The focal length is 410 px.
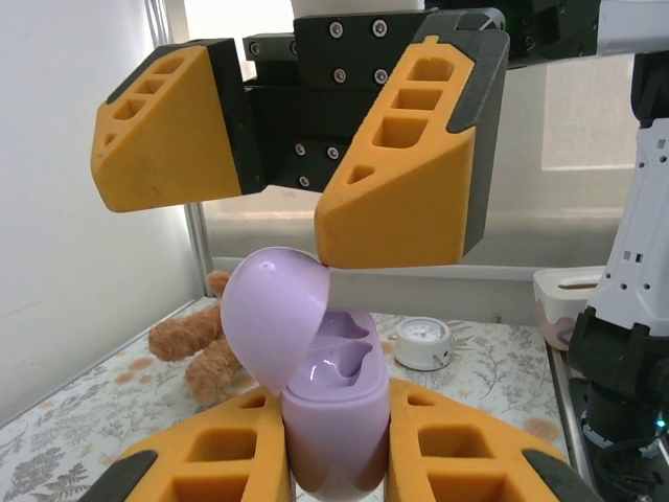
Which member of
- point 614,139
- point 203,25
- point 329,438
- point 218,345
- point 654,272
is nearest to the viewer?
point 329,438

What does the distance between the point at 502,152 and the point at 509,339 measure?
1.095ft

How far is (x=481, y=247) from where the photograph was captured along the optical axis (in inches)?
31.66

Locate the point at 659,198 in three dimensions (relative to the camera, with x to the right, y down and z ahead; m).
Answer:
(0.294, -0.047, 0.364)

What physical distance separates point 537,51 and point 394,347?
0.524 m

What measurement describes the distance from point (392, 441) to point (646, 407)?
45.6 cm

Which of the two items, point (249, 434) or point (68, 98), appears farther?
point (68, 98)

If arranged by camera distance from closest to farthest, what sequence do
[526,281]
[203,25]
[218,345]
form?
[218,345] < [526,281] < [203,25]

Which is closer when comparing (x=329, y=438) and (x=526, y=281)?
(x=329, y=438)

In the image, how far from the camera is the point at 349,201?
83 millimetres

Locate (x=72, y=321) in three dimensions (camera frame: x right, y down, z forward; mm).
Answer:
(-456, 125, 723)

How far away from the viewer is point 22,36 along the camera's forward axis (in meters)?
0.628

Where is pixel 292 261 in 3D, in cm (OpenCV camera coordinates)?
(-0.7, 0.2, 7.8)

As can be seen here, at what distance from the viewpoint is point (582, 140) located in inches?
27.51

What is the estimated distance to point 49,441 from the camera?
1.733 ft

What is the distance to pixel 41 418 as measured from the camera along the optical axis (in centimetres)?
57.5

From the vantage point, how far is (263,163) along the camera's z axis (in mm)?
188

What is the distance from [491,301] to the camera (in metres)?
0.829

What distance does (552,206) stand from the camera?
0.743m

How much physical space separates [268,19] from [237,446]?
0.883 meters

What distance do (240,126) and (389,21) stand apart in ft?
0.233

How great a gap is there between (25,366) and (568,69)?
39.73 inches

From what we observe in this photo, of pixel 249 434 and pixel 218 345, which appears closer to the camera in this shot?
pixel 249 434
